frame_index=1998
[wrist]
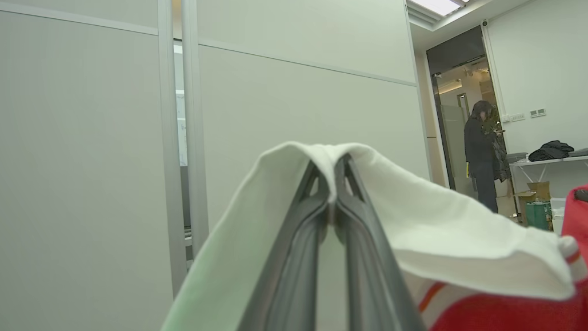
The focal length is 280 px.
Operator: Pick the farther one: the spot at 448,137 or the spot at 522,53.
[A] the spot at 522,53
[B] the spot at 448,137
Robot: B
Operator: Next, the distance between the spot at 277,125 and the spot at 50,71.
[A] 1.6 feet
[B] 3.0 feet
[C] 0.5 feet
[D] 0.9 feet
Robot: A
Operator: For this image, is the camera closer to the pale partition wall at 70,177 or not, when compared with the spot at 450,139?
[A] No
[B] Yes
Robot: B
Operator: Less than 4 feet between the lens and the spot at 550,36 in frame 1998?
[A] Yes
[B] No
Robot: B
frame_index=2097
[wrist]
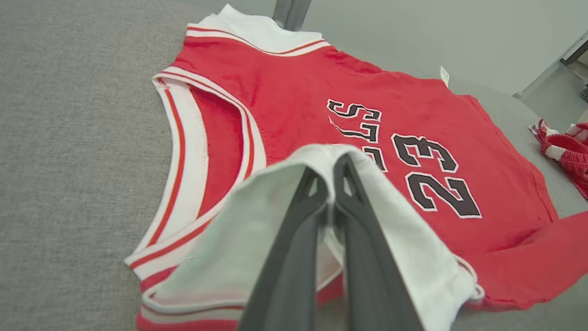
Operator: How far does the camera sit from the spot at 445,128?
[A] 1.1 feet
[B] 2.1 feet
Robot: A
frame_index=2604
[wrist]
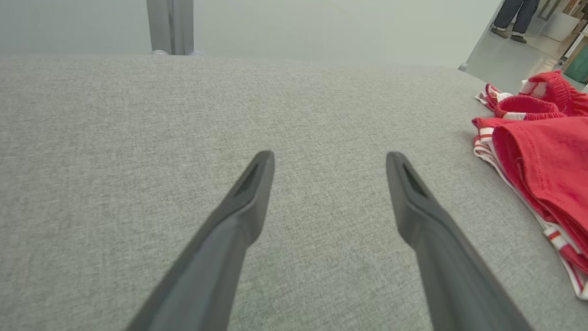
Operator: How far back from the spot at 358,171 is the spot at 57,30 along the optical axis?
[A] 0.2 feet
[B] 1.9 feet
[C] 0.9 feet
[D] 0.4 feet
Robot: C
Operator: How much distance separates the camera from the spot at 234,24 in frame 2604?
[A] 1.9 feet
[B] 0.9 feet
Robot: A
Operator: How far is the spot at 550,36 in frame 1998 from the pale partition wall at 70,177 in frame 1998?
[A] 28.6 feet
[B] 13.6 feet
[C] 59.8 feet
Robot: B
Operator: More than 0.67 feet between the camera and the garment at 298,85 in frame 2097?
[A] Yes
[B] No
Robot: A
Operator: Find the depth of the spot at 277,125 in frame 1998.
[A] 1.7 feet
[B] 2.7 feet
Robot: B
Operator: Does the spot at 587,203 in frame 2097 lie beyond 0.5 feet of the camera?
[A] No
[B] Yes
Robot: B
